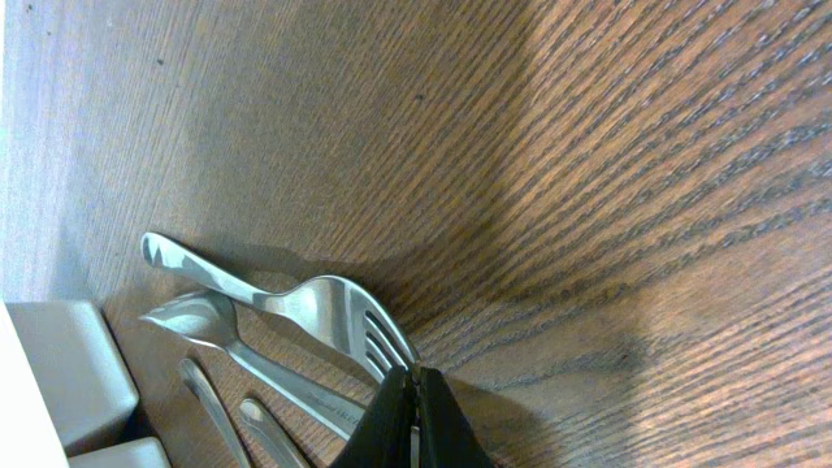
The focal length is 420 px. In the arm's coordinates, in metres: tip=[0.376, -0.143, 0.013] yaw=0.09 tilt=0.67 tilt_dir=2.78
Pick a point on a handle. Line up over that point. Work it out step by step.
Handle: pixel (339, 414)
Spot straight below the gripper: (462, 351)
Gap right in the picture ≈ -0.045 m
Gap up in the picture ≈ -0.034 m
Picture right, in the arm's axes = (cos(yaw), sin(yaw)) = (cos(0.09), sin(0.09)) = (0.996, 0.090)
Picture up, in the arm's axes = (-sin(yaw), cos(yaw)) = (-0.090, 0.996)
Move = gap right × picture right + gap up × picture up = -0.045 × (0.996, 0.090) + (-0.034) × (-0.090, 0.996) = (-0.042, -0.038) m
New position = tip + move = (0.376, -0.143) + (-0.042, -0.038) = (0.334, -0.181) m
Distance to move = √((-0.042)² + (-0.038)²) = 0.057 m
Lined up already (within 0.02 m)? 0.057 ≥ 0.02, so no
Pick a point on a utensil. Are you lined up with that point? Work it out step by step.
Utensil: pixel (198, 316)
Spot straight below the gripper: (462, 351)
Gap right in the picture ≈ -0.114 m
Gap up in the picture ≈ -0.011 m, ignoring height (the point only appears above the landing spot because of the viewpoint)
Picture right, in the arm's axes = (cos(yaw), sin(yaw)) = (cos(0.09), sin(0.09)) = (0.996, 0.090)
Picture up, in the arm's axes = (-sin(yaw), cos(yaw)) = (-0.090, 0.996)
Move = gap right × picture right + gap up × picture up = -0.114 × (0.996, 0.090) + (-0.011) × (-0.090, 0.996) = (-0.113, -0.021) m
New position = tip + move = (0.376, -0.143) + (-0.113, -0.021) = (0.263, -0.164) m
Distance to move = √((-0.113)² + (-0.021)²) = 0.115 m
Lined up (within 0.02 m)? 0.115 ≥ 0.02, so no
